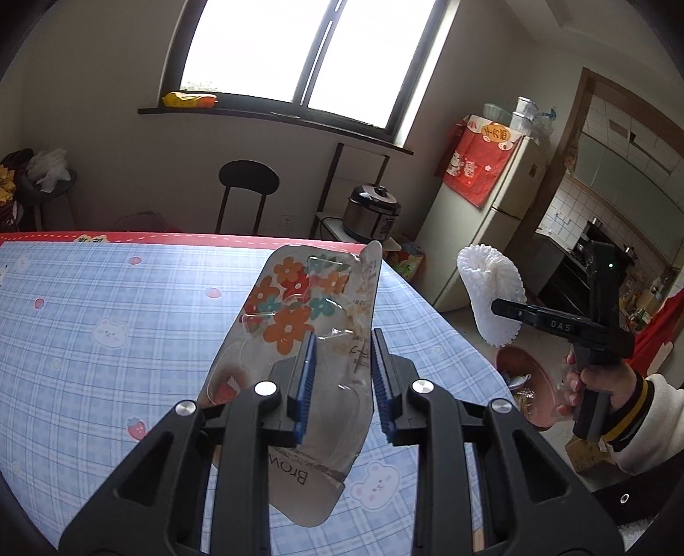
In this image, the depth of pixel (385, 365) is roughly 91 mm.
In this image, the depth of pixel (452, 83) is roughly 1302 mm.
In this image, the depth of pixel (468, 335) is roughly 1733 mm.
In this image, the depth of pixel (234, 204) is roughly 1268 mm.
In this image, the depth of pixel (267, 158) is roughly 1183 mm.
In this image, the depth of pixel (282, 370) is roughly 91 mm.
